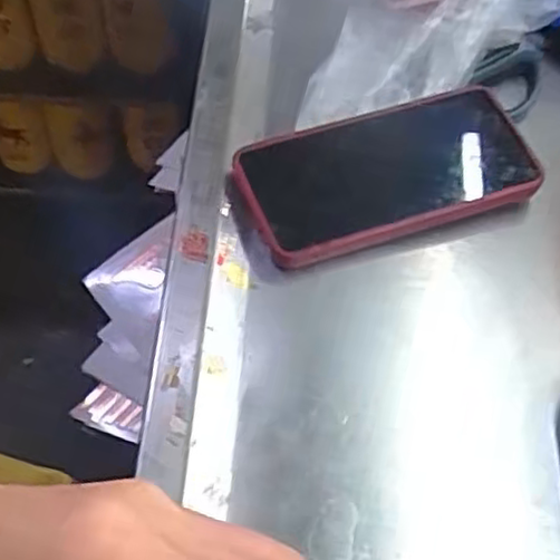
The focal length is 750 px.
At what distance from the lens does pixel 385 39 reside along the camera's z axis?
19.40 inches

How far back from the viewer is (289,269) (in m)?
0.41

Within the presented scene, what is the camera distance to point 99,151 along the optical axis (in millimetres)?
1186

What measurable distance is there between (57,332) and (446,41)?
865 millimetres

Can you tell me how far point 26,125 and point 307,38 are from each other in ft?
2.48

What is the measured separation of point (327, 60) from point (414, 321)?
0.618 ft

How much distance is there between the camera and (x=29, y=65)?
3.509 ft

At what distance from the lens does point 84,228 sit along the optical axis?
1.23m

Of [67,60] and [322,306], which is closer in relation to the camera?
[322,306]

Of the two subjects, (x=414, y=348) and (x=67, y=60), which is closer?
(x=414, y=348)

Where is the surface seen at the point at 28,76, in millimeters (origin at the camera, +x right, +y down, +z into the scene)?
(-353, -283, 1082)

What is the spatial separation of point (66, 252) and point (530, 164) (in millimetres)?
912

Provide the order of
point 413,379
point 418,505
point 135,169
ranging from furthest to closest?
point 135,169 > point 413,379 > point 418,505

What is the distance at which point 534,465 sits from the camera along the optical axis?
354mm

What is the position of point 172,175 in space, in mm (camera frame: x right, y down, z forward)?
(-112, -106, 790)

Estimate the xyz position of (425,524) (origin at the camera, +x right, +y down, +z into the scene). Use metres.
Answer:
(0.066, 0.111, 0.335)

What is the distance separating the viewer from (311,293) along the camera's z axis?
409 millimetres

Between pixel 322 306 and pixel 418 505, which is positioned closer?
pixel 418 505

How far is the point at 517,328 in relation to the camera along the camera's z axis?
39.9 cm

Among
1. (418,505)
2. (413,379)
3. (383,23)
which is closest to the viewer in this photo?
(418,505)

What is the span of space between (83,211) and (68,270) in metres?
0.10

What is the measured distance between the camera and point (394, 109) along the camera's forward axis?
0.47m

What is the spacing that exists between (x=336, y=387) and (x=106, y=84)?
32.89 inches
